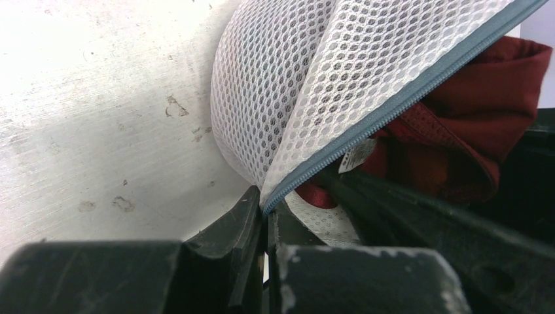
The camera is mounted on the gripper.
How far from the camera would you say the surface at [413, 96] is (centimetres)? Digits only.
8.6
How far from the camera would you say the surface at [552, 132] is (centimetres)? Digits only.
10.7
How far from the camera would you say the surface at [189, 67] is (centimetres)? Digits only.
16.3
